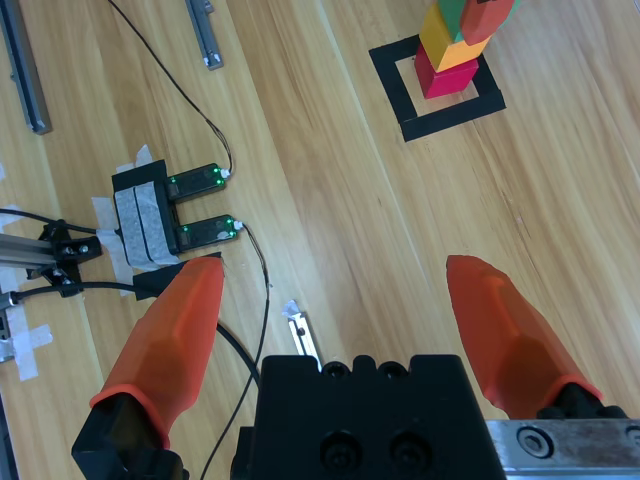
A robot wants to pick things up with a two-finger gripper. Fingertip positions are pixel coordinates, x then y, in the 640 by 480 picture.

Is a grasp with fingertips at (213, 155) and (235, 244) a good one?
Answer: No

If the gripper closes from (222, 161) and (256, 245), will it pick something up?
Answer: No

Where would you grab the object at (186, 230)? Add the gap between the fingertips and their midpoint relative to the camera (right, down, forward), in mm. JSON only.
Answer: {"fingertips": [[169, 171], [193, 259]], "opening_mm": 90, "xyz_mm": [-132, -32, 374]}

